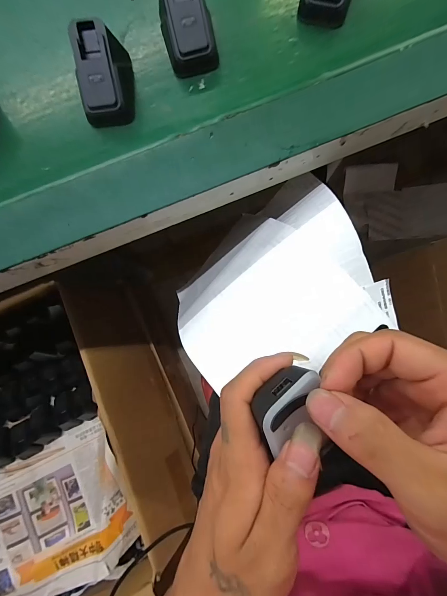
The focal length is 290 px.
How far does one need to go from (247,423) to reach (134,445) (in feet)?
1.894

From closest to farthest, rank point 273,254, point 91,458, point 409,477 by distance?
point 409,477 → point 273,254 → point 91,458

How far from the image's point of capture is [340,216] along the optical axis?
0.903 feet

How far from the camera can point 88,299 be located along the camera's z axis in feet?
2.045

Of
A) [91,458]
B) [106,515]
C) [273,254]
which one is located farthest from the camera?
[91,458]

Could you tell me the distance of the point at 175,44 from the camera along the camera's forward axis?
242mm

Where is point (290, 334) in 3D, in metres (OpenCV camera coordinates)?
(0.068, 0.037, 0.291)

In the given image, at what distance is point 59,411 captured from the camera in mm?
550

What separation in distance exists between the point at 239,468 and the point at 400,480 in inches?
2.84

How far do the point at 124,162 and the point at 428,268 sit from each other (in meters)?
0.603

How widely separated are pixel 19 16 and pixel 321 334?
44.67 inches

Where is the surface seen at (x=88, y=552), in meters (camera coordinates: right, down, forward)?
(-0.248, 0.467, 0.527)

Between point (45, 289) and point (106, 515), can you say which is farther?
point (45, 289)

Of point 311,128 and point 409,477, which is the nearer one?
point 409,477

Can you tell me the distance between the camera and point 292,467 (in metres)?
0.140

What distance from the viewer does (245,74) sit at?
259 mm

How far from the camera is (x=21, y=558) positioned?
0.524 m

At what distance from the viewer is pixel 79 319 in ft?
1.937

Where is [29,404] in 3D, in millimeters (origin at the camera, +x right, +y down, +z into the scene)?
(-378, 208, 557)

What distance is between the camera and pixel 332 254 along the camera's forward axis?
27.8cm

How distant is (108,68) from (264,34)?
14.2 cm

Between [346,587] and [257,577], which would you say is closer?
[257,577]

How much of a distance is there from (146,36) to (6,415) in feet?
2.157
